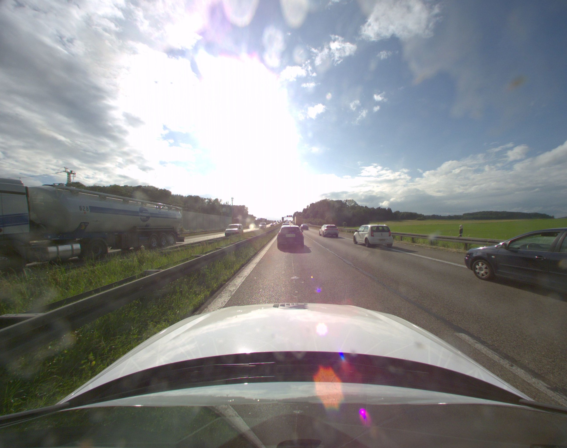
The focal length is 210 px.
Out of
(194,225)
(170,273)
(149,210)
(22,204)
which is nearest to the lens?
(170,273)

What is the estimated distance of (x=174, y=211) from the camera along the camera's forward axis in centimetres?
2059

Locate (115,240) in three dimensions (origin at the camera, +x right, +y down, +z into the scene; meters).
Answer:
(-10.44, 1.08, 12.87)

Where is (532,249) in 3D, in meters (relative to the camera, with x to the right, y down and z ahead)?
(5.30, 0.58, 4.59)

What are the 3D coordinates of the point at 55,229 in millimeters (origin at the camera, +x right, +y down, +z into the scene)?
(-10595, 298, 9673)

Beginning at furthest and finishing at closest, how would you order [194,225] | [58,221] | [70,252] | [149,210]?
[194,225] > [149,210] > [70,252] > [58,221]

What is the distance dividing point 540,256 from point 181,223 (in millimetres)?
23596

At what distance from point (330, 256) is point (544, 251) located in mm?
6457

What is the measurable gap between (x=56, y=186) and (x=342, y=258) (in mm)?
13618

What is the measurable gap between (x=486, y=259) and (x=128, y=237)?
18.6 metres

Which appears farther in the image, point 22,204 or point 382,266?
point 22,204

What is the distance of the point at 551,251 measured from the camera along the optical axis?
427cm

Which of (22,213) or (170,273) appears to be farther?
(22,213)

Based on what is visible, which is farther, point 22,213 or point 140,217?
point 140,217

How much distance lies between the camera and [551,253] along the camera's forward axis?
4243 mm

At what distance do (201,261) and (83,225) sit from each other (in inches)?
427

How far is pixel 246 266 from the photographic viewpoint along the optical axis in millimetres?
7832

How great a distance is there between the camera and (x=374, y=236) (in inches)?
521

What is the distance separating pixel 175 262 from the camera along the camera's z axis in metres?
4.82

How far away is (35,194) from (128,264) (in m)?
7.72

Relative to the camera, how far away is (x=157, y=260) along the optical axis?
5.31m

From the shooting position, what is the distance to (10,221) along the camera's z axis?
8200mm

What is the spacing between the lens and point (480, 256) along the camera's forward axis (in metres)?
5.76
